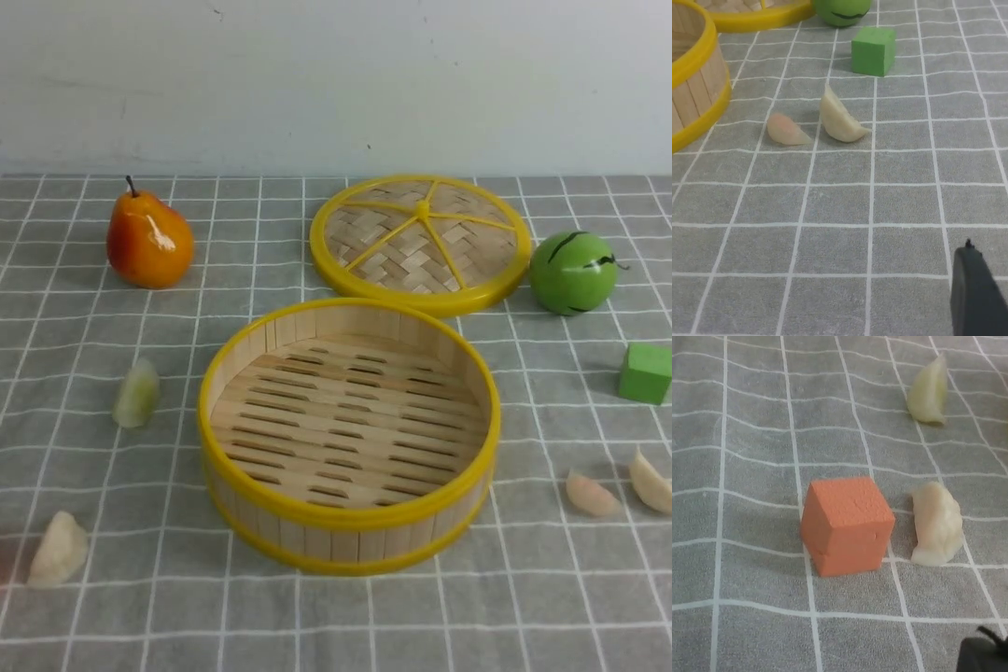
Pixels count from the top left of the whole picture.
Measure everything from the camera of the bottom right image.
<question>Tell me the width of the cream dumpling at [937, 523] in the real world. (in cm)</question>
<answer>2.7 centimeters</answer>
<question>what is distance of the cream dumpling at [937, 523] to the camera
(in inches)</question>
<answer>12.4 inches</answer>
